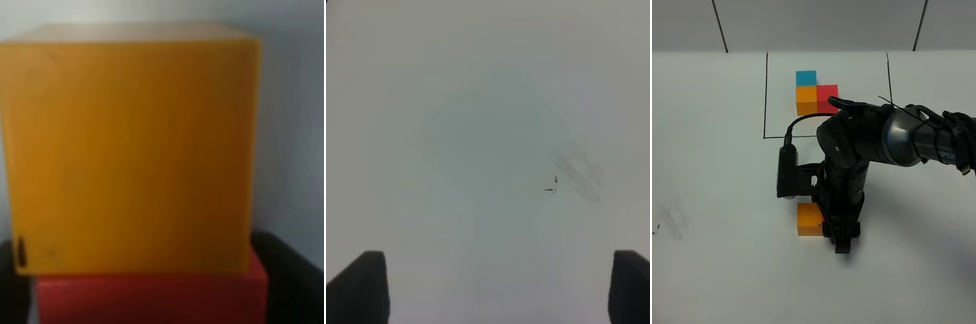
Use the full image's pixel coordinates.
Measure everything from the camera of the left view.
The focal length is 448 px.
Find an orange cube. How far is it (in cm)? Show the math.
Position in the image: (127, 152)
Opposite edges: (5, 149), (253, 147)
Apparent size = sqrt((253 - 5)^2 + (149 - 147)^2) = 248 px
Physical size: about 4.5 cm
Depth = focal length * physical size / apparent size = 448 * 4.5 / 248 = 8.1 cm
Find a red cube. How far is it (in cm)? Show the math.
Position in the image: (149, 294)
Opposite edges: (37, 286), (267, 286)
Apparent size = 267 - 37 = 230 px
Physical size: about 4.6 cm
Depth = focal length * physical size / apparent size = 448 * 4.6 / 230 = 9.0 cm
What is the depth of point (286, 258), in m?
0.100
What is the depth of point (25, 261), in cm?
9.0
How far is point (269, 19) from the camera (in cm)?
10.9
